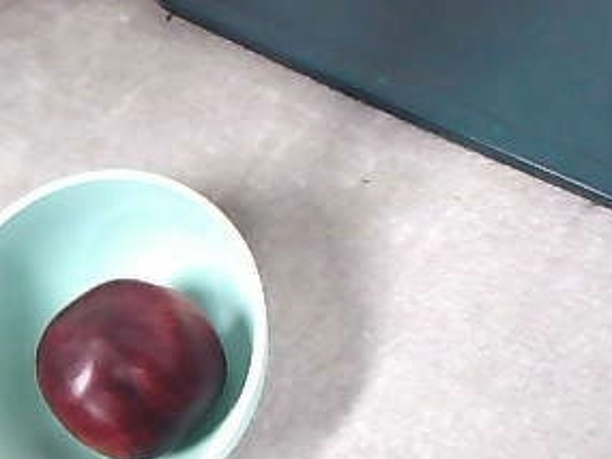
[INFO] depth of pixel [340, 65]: 38.5 cm
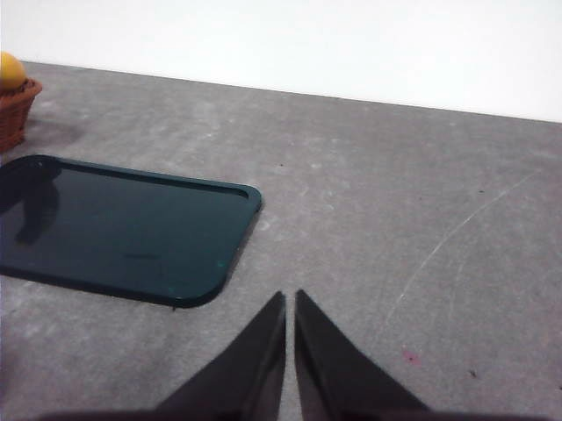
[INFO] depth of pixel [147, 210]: 36.1 cm
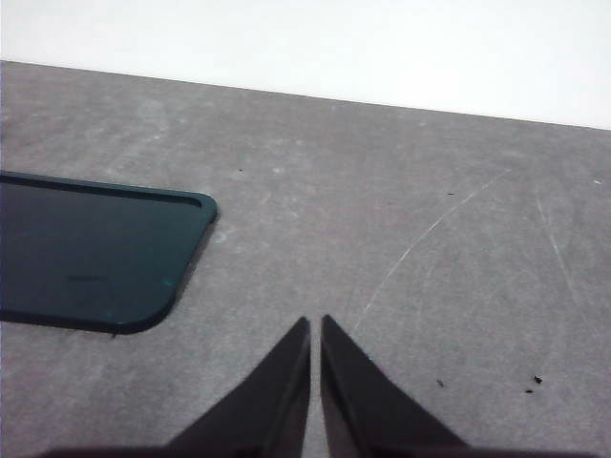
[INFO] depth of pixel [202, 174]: 43.8 cm
